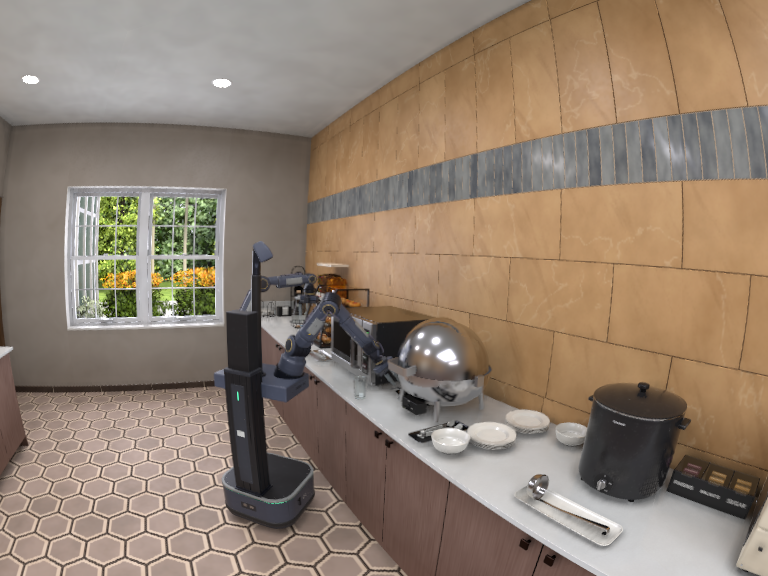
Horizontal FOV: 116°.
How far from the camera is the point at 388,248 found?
2780 mm

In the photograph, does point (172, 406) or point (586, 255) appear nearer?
point (586, 255)

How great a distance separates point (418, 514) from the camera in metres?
1.356

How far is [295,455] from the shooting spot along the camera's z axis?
2.689 metres

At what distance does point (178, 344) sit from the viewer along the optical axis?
3745 mm

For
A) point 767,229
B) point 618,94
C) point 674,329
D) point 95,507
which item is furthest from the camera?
point 95,507

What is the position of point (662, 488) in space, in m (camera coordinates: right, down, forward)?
(0.943, 0.679, 0.915)

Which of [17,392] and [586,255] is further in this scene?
[17,392]

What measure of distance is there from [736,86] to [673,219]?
0.566m

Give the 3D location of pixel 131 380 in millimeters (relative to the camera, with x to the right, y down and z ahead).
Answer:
(-2797, 1025, 3480)

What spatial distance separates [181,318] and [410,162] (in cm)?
304.4

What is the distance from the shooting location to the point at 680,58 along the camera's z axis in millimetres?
925

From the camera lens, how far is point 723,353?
2.956 feet

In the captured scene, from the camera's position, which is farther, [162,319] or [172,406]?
[162,319]

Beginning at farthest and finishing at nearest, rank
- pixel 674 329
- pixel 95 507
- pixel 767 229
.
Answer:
pixel 95 507 > pixel 674 329 > pixel 767 229

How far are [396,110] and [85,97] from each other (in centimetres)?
281.6

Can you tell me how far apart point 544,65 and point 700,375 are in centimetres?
150.5

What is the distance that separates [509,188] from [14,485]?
364.3 centimetres

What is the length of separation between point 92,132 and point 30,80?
1.279 m

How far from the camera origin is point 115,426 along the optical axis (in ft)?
8.677

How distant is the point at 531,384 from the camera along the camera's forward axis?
1.664 meters

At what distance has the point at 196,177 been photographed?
367.5 cm

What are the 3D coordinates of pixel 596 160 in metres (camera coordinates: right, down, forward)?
(0.874, -0.524, 1.334)
